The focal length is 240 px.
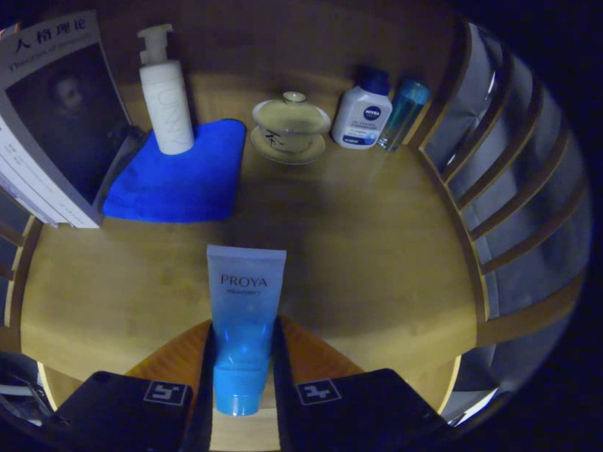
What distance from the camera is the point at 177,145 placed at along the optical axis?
0.207 m

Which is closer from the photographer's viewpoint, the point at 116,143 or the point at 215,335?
the point at 215,335

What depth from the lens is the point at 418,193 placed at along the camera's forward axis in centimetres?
26.7

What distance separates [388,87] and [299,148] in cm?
13.4

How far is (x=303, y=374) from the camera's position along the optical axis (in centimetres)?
7.9

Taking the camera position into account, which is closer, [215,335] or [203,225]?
[215,335]

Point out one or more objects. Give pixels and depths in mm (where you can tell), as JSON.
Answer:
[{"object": "white lotion bottle", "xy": [362, 115], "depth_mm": 225}, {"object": "white pump bottle", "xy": [166, 98], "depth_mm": 165}, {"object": "blue cloth", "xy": [179, 175], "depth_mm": 190}, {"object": "saucer", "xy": [293, 158], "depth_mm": 235}, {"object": "small clear bottle", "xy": [403, 113]}, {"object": "wooden countertop", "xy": [357, 255], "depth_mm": 205}]

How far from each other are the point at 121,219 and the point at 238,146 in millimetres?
150

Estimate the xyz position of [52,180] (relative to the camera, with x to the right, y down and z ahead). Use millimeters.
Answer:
(-189, -45, 98)

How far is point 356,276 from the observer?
0.193 metres

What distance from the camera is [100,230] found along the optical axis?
0.163 m

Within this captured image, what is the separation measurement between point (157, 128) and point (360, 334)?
0.965 ft

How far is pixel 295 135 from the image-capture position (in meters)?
0.201

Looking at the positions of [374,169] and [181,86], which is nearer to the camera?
[181,86]

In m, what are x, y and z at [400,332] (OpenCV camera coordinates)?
(0.094, 0.104, 0.173)

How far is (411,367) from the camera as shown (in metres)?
0.155

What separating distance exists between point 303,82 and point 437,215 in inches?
9.11

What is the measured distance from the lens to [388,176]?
27.1 cm
